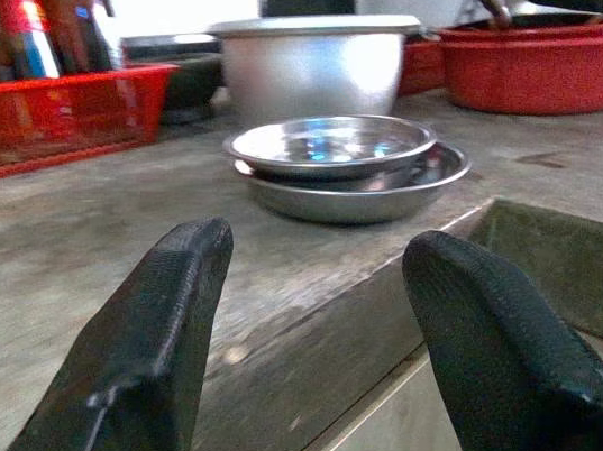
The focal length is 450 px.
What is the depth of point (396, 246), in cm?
25.8
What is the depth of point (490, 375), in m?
0.067
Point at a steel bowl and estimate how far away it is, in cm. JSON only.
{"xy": [337, 146], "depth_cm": 37.5}
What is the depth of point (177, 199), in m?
0.345
